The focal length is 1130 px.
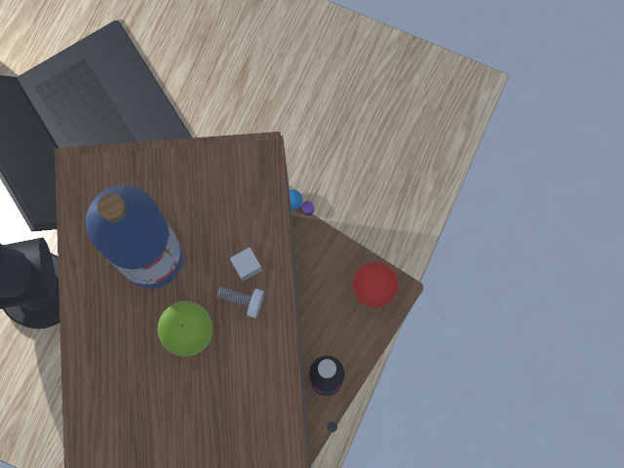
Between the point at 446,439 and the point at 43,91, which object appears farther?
the point at 446,439

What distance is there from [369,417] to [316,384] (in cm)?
84.7

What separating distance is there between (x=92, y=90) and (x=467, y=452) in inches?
49.33

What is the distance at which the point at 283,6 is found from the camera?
2212mm

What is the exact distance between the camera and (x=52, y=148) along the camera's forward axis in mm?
2123

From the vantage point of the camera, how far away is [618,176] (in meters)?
2.847

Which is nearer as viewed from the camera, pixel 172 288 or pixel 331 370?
pixel 172 288

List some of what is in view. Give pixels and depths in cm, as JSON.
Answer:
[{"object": "laptop", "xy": [76, 112], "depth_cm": 215.7}, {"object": "bottle", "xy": [327, 375], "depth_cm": 183.4}]

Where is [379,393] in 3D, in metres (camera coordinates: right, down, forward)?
(0.164, 0.387, 2.742)

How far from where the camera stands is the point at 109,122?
7.063 ft

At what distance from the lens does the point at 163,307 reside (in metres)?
1.546

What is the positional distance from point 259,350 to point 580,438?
1423mm

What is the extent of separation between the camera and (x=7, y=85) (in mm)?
2129

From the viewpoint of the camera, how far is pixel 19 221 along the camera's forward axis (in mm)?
2128

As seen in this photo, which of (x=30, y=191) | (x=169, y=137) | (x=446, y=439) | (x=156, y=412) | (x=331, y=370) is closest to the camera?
(x=156, y=412)

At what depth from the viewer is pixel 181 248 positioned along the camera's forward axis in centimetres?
155.3

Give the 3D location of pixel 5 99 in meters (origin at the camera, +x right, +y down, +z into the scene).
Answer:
(-0.568, -0.248, 2.093)

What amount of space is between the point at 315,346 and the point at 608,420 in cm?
99.2
